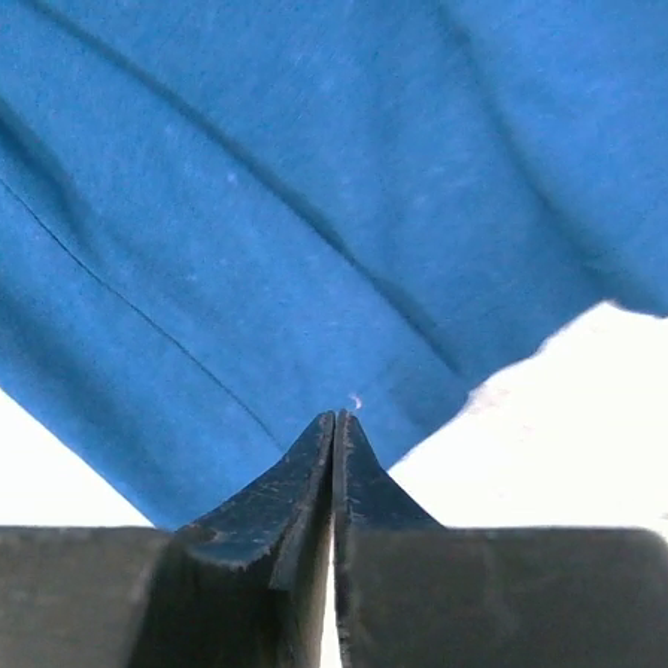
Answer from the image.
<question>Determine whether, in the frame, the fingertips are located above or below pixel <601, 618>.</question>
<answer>Above.</answer>
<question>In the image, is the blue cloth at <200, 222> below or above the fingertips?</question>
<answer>Above.</answer>
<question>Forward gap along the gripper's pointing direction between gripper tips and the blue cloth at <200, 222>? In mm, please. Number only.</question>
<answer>57</answer>
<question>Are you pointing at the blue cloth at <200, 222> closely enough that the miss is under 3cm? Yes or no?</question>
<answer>No.</answer>
